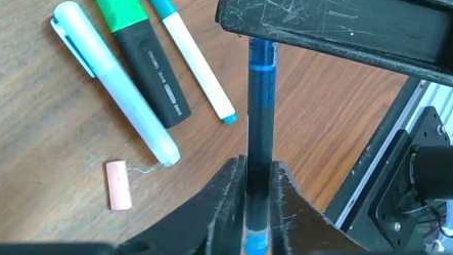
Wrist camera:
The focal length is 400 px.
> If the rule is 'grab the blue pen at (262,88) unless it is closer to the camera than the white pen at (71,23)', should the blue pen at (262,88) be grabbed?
No
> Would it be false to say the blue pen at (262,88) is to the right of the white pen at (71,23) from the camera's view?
No
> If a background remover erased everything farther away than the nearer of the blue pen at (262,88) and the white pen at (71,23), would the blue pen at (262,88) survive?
Yes
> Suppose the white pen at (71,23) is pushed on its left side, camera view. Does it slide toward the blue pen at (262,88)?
Yes
